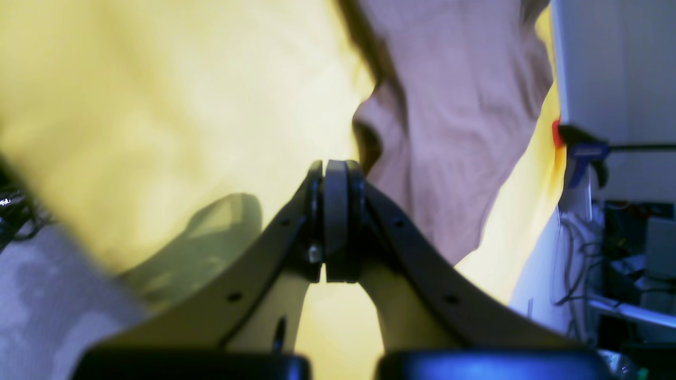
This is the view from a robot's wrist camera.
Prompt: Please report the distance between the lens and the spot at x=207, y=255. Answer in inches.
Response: The spot at x=207, y=255 sits about 6.0 inches away.

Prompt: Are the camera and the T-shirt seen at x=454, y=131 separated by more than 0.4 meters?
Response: No.

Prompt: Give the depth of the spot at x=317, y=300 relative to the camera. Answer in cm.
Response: The spot at x=317, y=300 sits about 20.7 centimeters away.

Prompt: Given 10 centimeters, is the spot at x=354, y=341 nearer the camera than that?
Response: No.

